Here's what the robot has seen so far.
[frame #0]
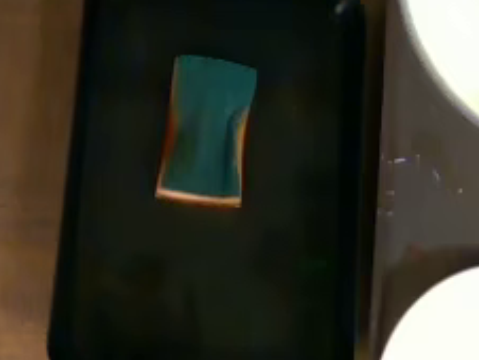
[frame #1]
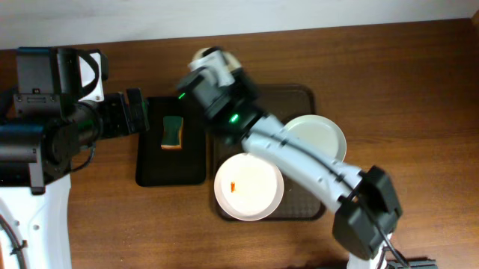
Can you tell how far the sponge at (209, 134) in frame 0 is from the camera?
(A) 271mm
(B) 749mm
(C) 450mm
(C) 450mm
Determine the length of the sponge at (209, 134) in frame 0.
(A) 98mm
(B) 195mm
(A) 98mm
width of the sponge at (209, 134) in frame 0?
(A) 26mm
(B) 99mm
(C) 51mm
(C) 51mm
